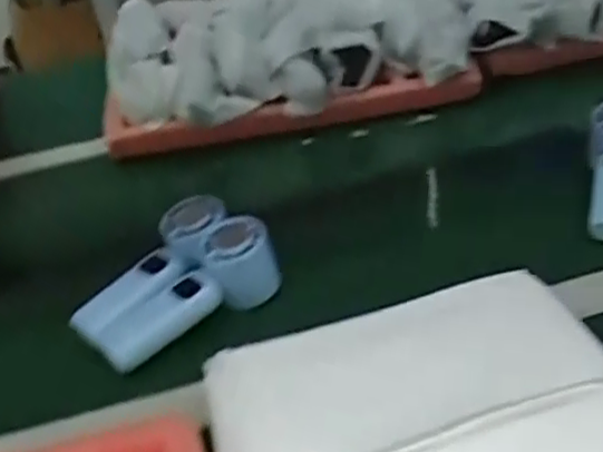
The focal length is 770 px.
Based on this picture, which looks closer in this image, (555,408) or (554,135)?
(555,408)

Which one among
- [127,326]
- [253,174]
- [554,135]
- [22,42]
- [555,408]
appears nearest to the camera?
[555,408]

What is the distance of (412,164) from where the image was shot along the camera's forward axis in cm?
87.3

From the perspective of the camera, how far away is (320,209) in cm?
93.4

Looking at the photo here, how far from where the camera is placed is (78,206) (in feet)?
2.556

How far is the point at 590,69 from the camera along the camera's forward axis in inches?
38.30

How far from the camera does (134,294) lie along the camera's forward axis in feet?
1.934

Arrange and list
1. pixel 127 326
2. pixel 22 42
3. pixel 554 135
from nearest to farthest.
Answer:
pixel 127 326, pixel 554 135, pixel 22 42

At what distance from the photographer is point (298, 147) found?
849mm

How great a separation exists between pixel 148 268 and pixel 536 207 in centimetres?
48.0

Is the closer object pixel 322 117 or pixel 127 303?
pixel 127 303

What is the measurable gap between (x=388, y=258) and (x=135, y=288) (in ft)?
1.486

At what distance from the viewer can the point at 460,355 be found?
19.08 inches

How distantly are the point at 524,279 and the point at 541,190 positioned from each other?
0.366m

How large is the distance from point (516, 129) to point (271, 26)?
12.94 inches

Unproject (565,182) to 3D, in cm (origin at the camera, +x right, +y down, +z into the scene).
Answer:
(28.8, -4.8, 84.5)

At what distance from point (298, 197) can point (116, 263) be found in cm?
24.5

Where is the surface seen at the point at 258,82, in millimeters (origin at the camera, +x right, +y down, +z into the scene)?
(-48, -158, 847)

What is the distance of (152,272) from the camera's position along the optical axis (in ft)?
2.043

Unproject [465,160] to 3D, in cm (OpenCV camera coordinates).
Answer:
(17.8, -7.1, 84.1)

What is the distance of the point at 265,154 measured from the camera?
854 millimetres

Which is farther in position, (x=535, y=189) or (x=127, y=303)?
(x=535, y=189)

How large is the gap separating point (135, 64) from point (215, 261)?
33.7cm
